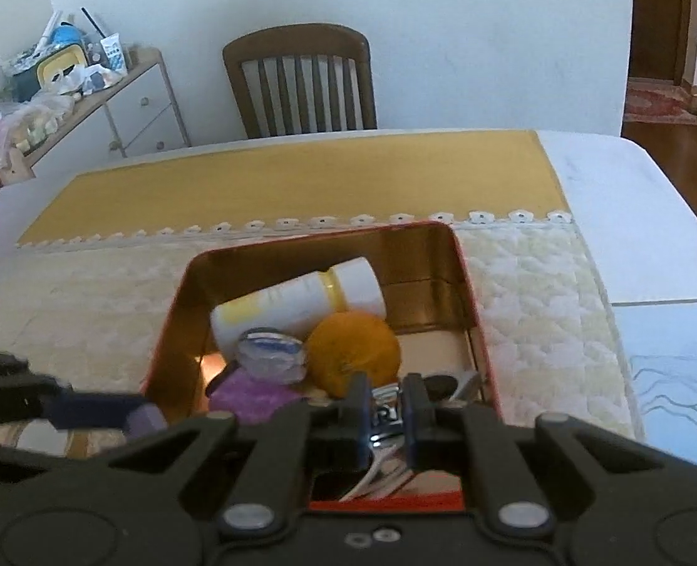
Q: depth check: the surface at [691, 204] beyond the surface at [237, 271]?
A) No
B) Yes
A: B
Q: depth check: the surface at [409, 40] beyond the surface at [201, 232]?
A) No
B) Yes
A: B
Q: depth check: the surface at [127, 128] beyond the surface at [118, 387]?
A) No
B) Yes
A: B
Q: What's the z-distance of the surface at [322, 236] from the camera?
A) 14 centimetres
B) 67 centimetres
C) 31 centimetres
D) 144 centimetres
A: C
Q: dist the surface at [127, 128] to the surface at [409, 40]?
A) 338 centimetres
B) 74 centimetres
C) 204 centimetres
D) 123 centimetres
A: B
